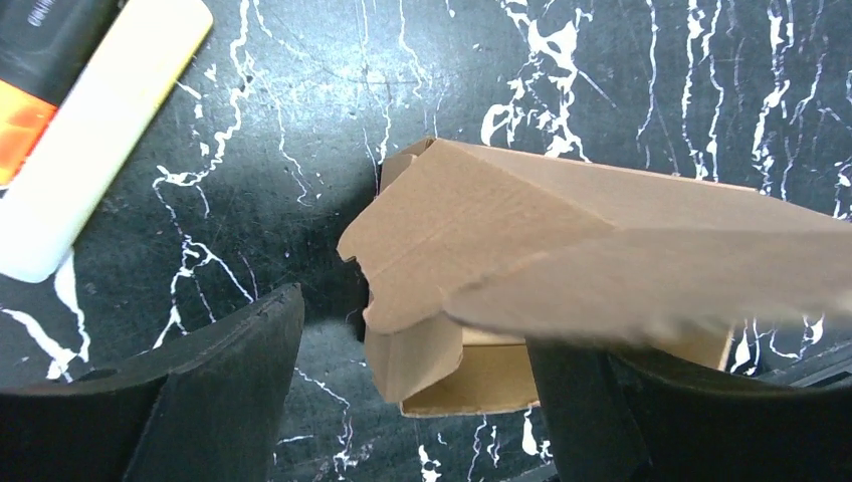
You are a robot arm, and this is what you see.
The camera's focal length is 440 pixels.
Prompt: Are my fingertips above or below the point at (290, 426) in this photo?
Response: The fingertips appear above the point at (290, 426) in the photo.

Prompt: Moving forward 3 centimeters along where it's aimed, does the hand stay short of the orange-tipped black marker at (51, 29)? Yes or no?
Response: Yes.

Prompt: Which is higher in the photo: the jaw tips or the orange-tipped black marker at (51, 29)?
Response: The orange-tipped black marker at (51, 29) is higher in the photo.

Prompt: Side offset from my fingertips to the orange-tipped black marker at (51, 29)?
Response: Roughly 11.6 centimeters left.

